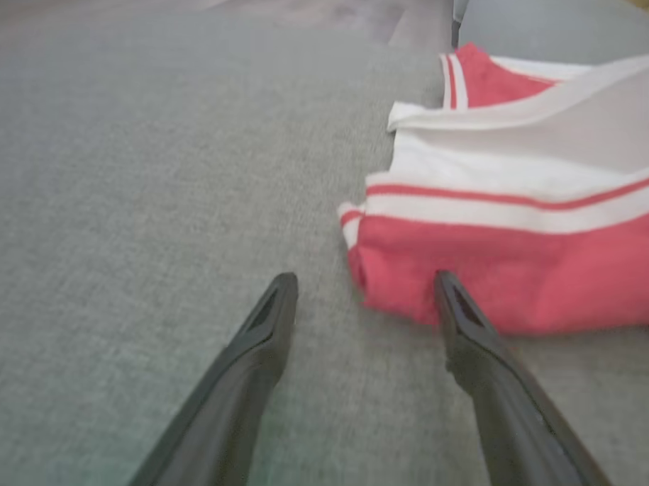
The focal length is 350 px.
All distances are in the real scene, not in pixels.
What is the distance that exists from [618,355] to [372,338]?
0.259ft

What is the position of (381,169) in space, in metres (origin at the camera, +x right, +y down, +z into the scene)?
(0.025, -0.032, 0.150)

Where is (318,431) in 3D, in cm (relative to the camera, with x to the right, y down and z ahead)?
(-0.2, 4.6, 8.3)

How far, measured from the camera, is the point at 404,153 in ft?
0.51

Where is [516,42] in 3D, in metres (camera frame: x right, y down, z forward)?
(0.321, -0.339, 0.552)

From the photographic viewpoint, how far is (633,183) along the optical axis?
124 mm

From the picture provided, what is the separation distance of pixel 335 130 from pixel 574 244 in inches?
4.47

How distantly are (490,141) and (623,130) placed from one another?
55 millimetres

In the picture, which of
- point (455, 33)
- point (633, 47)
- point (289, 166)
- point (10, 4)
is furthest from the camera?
point (455, 33)

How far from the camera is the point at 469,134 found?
15.3 centimetres

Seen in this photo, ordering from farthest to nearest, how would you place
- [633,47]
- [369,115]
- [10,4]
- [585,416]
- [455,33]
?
1. [455,33]
2. [10,4]
3. [633,47]
4. [369,115]
5. [585,416]

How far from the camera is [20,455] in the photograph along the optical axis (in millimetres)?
78

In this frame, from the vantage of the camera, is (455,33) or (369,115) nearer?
(369,115)

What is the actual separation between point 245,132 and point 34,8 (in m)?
1.66

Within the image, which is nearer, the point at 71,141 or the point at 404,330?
the point at 404,330

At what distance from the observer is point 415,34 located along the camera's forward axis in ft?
5.07

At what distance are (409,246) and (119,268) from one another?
87 mm

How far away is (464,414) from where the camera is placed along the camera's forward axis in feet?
0.28

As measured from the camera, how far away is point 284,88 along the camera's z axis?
0.644 feet

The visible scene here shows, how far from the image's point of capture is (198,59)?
8.56 inches

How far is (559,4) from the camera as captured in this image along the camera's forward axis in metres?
0.67

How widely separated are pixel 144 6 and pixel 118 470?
1722 millimetres

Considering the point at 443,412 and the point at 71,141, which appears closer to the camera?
the point at 443,412
